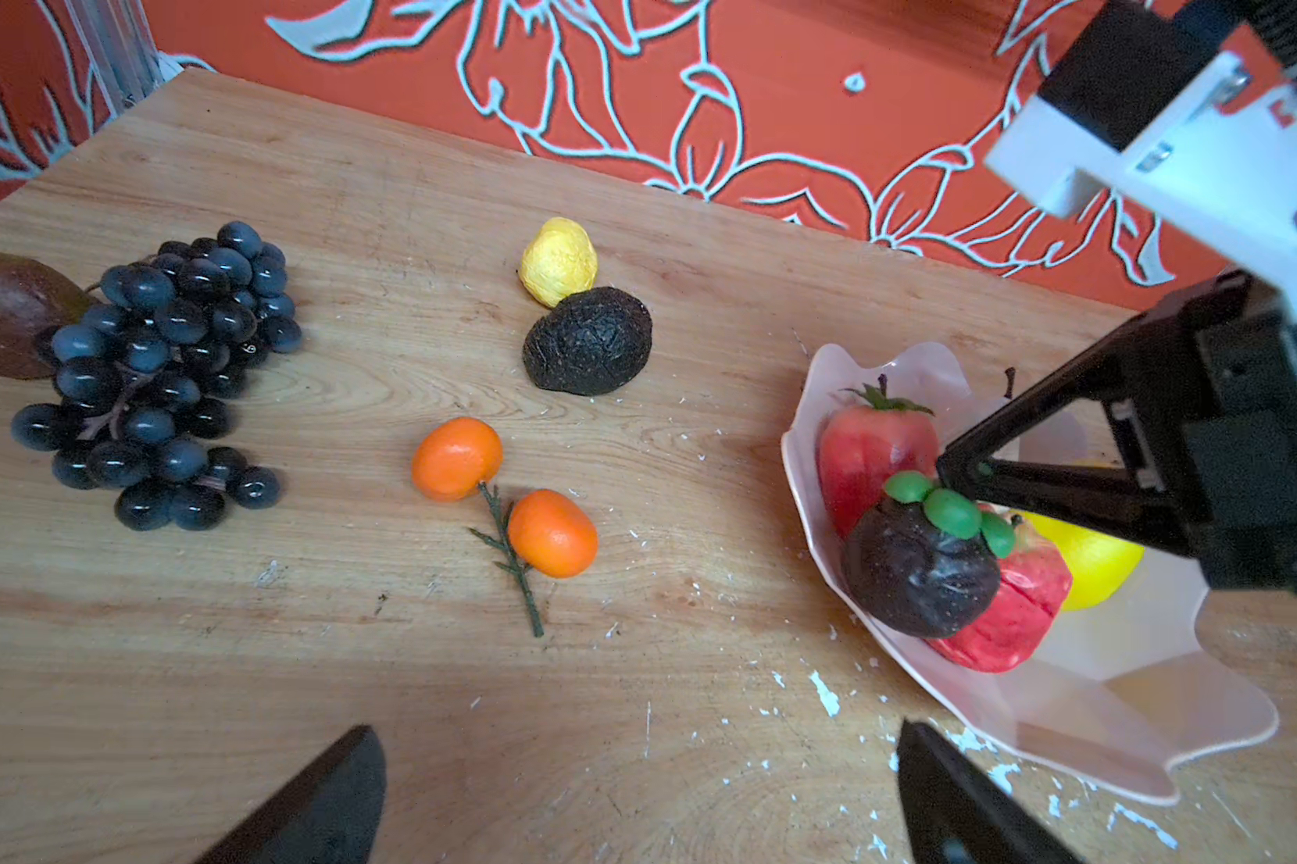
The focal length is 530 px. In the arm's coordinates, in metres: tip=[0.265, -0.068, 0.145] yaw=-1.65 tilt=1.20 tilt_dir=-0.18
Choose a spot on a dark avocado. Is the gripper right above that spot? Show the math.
Dark avocado: pixel (586, 349)
Spot straight below the gripper: (539, 856)
Gap right in the image ≈ -0.003 m
Gap up in the image ≈ 0.220 m
Image right, in the arm's axes = (cos(yaw), sin(yaw)) = (cos(-1.65), sin(-1.65)) = (-0.079, -0.997)
Image up, in the arm's axes = (-sin(yaw), cos(yaw)) = (0.997, -0.079)
Move = gap right * image right + gap up * image up = -0.003 * (-0.079, -0.997) + 0.220 * (0.997, -0.079) = (0.220, -0.014) m
New position = tip + move = (0.265, -0.068) + (0.220, -0.014) = (0.485, -0.082) m
Length of the move = sqrt(0.220^2 + (-0.014)^2) = 0.220 m
Lined up (within 0.02 m)? 0.220 >= 0.02, so no
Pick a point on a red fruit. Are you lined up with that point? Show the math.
Red fruit: pixel (1002, 636)
Spot straight below the gripper: (539, 856)
Gap right in the image ≈ 0.204 m
Gap up in the image ≈ 0.078 m
Image right, in the arm's axes = (cos(yaw), sin(yaw)) = (cos(-1.65), sin(-1.65)) = (-0.079, -0.997)
Image up, in the arm's axes = (-sin(yaw), cos(yaw)) = (0.997, -0.079)
Move = gap right * image right + gap up * image up = 0.204 * (-0.079, -0.997) + 0.078 * (0.997, -0.079) = (0.062, -0.210) m
New position = tip + move = (0.265, -0.068) + (0.062, -0.210) = (0.327, -0.278) m
Length of the move = sqrt(0.062^2 + (-0.210)^2) = 0.219 m
Lined up (within 0.02 m)? 0.219 >= 0.02, so no
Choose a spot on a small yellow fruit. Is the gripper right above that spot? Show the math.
Small yellow fruit: pixel (559, 262)
Spot straight below the gripper: (539, 856)
Gap right in the image ≈ -0.026 m, ignoring height (the point only appears right of the landing spot because of the viewpoint)
Gap up in the image ≈ 0.301 m
Image right, in the arm's axes = (cos(yaw), sin(yaw)) = (cos(-1.65), sin(-1.65)) = (-0.079, -0.997)
Image up, in the arm's axes = (-sin(yaw), cos(yaw)) = (0.997, -0.079)
Move = gap right * image right + gap up * image up = -0.026 * (-0.079, -0.997) + 0.301 * (0.997, -0.079) = (0.302, 0.002) m
New position = tip + move = (0.265, -0.068) + (0.302, 0.002) = (0.567, -0.066) m
Length of the move = sqrt(0.302^2 + 0.002^2) = 0.302 m
Lined up (within 0.02 m)? 0.302 >= 0.02, so no
